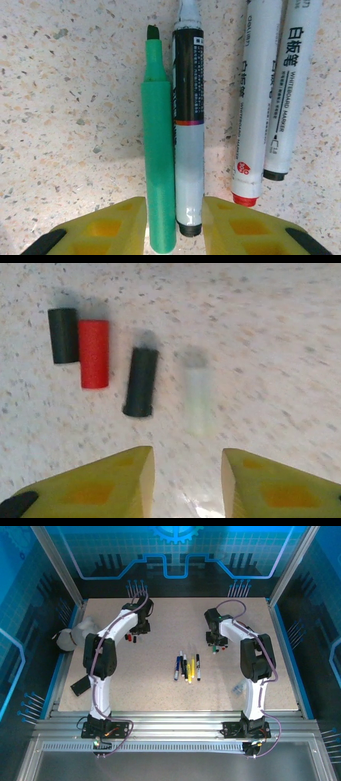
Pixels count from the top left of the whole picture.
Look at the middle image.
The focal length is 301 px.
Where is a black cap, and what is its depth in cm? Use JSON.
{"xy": [62, 336], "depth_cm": 16.3}
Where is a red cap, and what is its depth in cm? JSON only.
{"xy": [94, 353], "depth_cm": 16.1}
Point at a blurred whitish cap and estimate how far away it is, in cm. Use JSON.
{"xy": [197, 400], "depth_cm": 17.1}
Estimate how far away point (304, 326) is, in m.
0.160
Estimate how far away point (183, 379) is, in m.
0.171
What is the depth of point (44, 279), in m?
0.174
